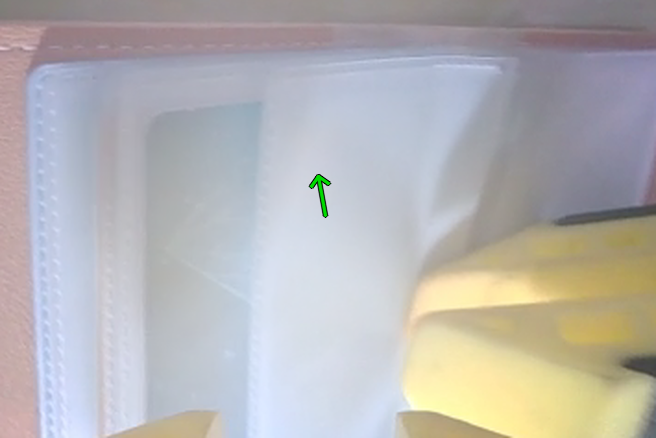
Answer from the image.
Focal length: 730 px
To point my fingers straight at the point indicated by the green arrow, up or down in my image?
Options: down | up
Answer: up
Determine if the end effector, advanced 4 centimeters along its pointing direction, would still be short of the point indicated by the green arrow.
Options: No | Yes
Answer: No
